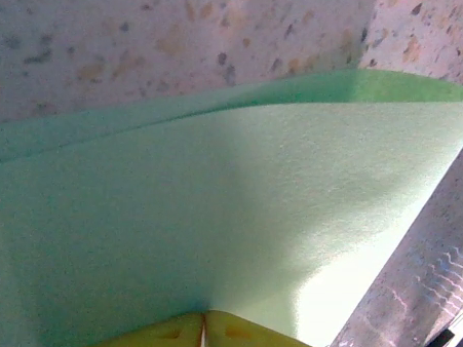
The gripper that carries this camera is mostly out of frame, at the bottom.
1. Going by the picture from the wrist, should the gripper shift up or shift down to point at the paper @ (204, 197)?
Up.
